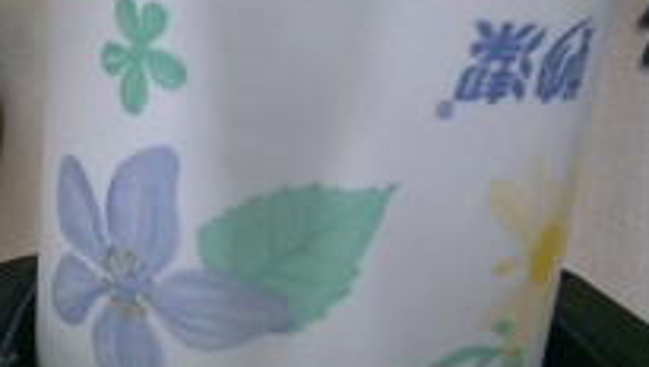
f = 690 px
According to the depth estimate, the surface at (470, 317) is 6 centimetres from the camera.
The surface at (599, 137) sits 16 centimetres from the camera.
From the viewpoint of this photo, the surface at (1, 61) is 15 centimetres away.
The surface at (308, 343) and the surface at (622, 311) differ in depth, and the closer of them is the surface at (308, 343).
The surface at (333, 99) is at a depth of 5 centimetres.
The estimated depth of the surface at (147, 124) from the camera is 5 centimetres.
